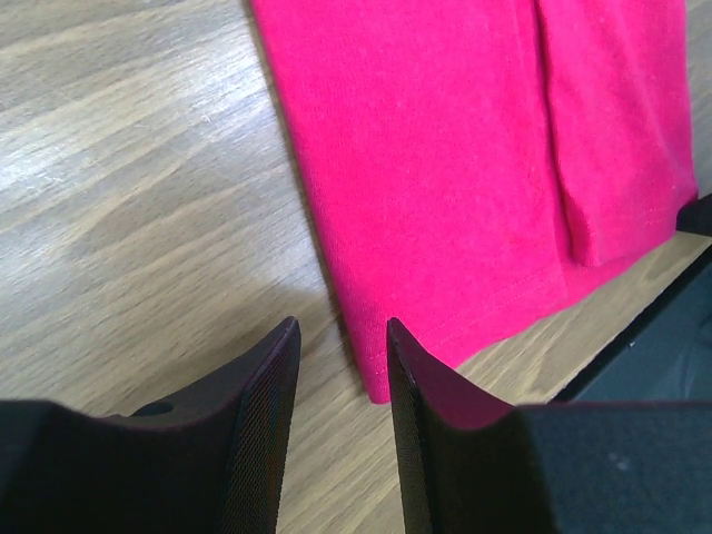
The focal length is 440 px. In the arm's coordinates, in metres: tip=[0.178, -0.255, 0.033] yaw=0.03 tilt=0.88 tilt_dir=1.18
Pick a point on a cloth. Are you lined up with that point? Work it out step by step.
Cloth: at (468, 223)
Spot straight below the gripper: (317, 316)
Offset right in the picture ~ 0.068 m
Offset up in the picture ~ 0.036 m
Picture right, in the arm's axes = (cos(yaw), sin(yaw)) = (cos(0.03), sin(0.03)) = (1.000, 0.030)
Picture up, in the arm's axes = (-sin(yaw), cos(yaw)) = (-0.030, 1.000)
Move = offset right * picture right + offset up * picture up = 0.068 * (1.000, 0.030) + 0.036 * (-0.030, 1.000) = (0.067, 0.038) m
Goal = tip + move = (0.178, -0.255) + (0.067, 0.038) = (0.245, -0.217) m
Distance to move = sqrt(0.067**2 + 0.038**2) = 0.077 m
Lined up (within 0.02 m)? 0.077 >= 0.02, so no
